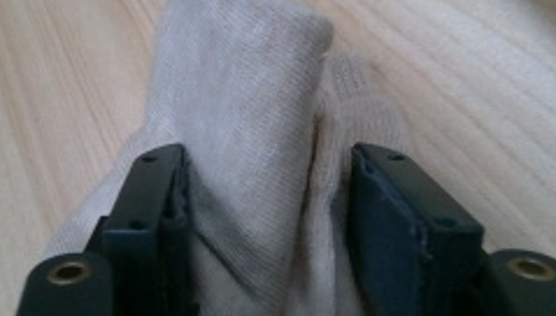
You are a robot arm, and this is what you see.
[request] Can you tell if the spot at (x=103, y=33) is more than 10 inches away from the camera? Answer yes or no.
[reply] no
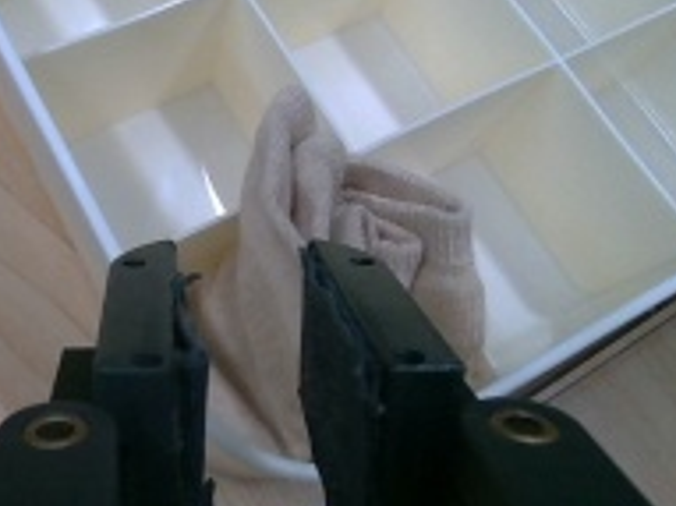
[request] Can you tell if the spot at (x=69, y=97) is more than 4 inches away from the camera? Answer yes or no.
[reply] yes
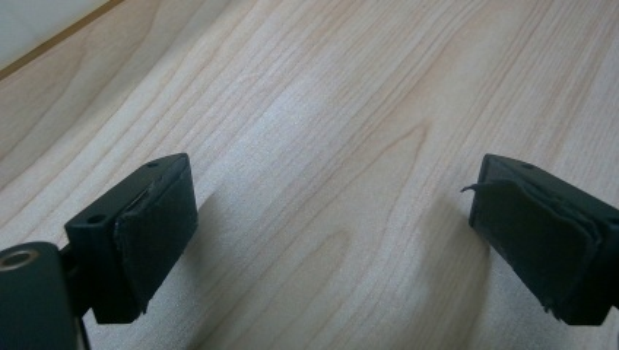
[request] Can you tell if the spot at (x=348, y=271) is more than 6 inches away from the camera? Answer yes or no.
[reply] no
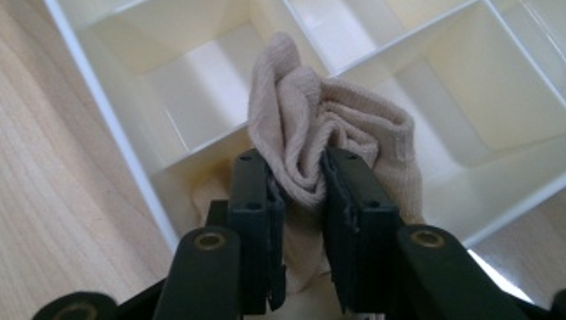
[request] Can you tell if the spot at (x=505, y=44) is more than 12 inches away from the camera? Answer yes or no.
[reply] no
